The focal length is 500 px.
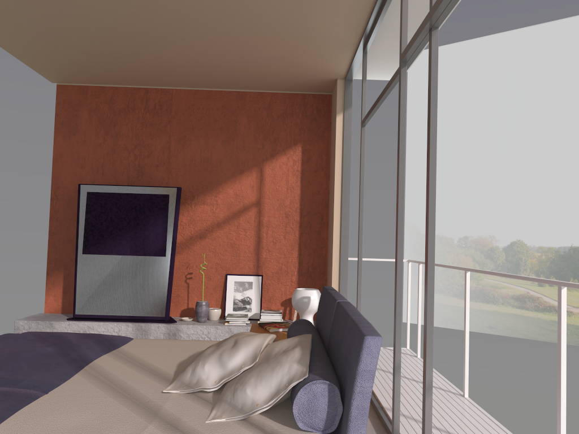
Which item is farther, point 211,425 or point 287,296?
point 287,296

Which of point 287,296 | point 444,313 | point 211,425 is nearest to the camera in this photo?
point 211,425

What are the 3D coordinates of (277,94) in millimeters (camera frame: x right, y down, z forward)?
(-155, -1560, 6389)

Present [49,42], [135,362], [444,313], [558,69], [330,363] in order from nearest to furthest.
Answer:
[330,363]
[135,362]
[49,42]
[558,69]
[444,313]

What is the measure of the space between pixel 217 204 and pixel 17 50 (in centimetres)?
273

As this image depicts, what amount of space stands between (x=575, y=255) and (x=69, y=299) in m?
18.7

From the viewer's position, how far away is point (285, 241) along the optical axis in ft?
20.7

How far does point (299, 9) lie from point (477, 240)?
19169mm

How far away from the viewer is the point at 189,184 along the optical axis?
631 centimetres

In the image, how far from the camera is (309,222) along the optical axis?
6.31 metres

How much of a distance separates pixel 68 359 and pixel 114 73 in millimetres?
4135

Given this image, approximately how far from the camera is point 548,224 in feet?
64.7

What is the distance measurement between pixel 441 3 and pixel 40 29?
12.9 feet

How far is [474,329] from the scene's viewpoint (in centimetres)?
2123

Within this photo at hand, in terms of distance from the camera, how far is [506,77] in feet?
69.0

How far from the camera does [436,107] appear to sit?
256 cm

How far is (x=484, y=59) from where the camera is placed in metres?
21.6

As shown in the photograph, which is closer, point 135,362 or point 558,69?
point 135,362

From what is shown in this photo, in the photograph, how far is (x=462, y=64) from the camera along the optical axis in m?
22.2

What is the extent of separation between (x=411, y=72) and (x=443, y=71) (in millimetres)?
1561

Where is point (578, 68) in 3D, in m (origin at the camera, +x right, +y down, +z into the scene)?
(11.16, -5.76, 19.38)

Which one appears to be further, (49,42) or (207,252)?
(207,252)

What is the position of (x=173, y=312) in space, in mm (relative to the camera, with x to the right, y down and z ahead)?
(-1443, 1191, 6229)
